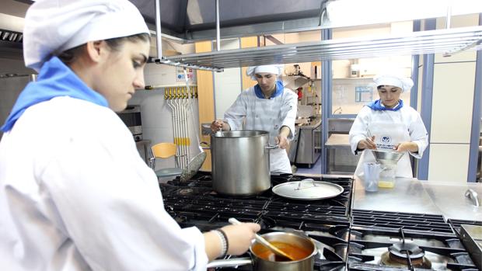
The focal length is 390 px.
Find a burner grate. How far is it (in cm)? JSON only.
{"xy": [400, 220], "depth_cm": 176.3}
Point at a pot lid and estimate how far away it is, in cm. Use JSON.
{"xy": [308, 189], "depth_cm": 215.2}
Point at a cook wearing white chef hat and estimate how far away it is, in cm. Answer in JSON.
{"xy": [265, 112], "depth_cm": 316.8}
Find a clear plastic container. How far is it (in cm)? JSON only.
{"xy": [371, 176], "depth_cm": 221.3}
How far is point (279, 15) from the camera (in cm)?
242.3
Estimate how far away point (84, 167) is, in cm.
107.9
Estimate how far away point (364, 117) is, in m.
3.23
